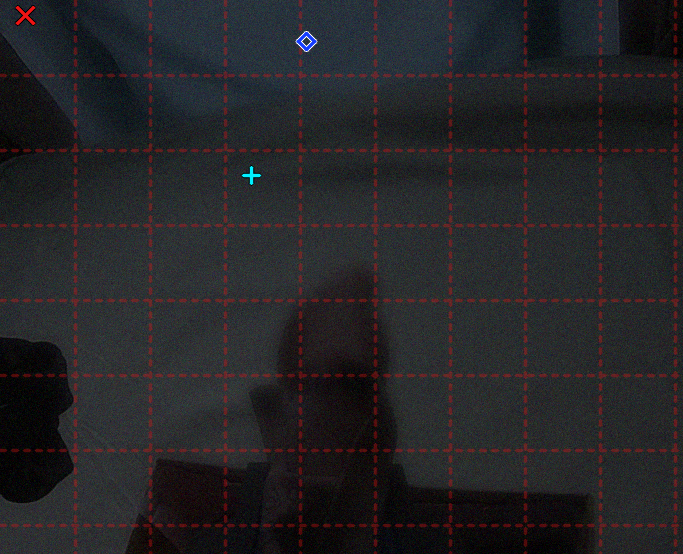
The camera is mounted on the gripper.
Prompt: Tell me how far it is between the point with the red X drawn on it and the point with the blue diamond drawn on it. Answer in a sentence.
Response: A straight line from the point with the red X drawn on it to the point with the blue diamond drawn on it would be 23.2 inches long.

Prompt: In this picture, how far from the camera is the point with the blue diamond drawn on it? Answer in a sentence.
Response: In this image, the depth of the point with the blue diamond drawn on it is roughly 35.5 inches.

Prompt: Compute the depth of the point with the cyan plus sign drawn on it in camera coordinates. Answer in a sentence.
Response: The depth at the point with the cyan plus sign drawn on it is 26.8 inches.

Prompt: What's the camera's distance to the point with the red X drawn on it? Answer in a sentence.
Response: The camera sees the point with the red X drawn on it at a depth of 36.3 inches.

